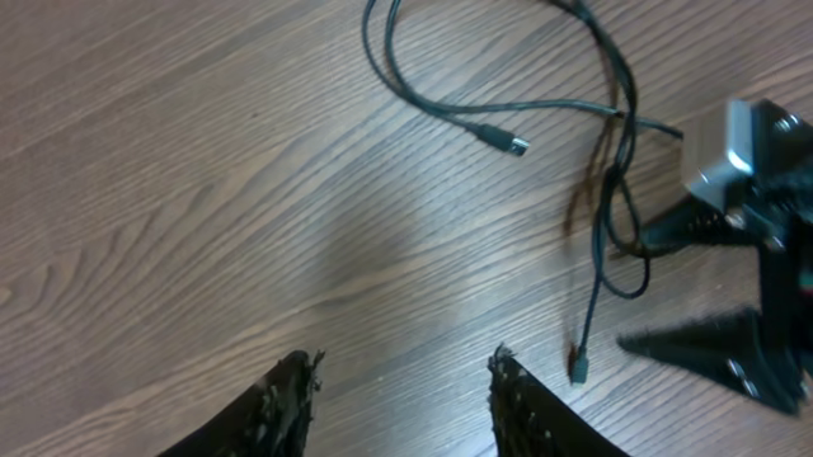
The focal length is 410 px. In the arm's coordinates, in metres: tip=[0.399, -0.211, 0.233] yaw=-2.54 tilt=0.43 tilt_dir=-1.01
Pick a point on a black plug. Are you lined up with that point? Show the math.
Black plug: pixel (489, 133)
Where the gripper would land: (401, 262)
Gap right in the picture: about 0.068 m
Gap up in the picture: about 0.101 m
Picture right, in the arm's axes = (cos(yaw), sin(yaw)) = (cos(-2.54), sin(-2.54)) = (-0.824, -0.566)
Picture up, in the arm's axes = (-sin(yaw), cos(yaw)) = (0.566, -0.824)
Move = gap right * picture right + gap up * picture up = 0.068 * (-0.824, -0.566) + 0.101 * (0.566, -0.824) = (0.001, -0.122) m
Goal = tip + move = (0.399, -0.211) + (0.001, -0.122) = (0.400, -0.333) m
Distance to move = sqrt(0.001^2 + (-0.122)^2) = 0.122 m
Lined up (within 0.02 m)? 0.122 >= 0.02, so no
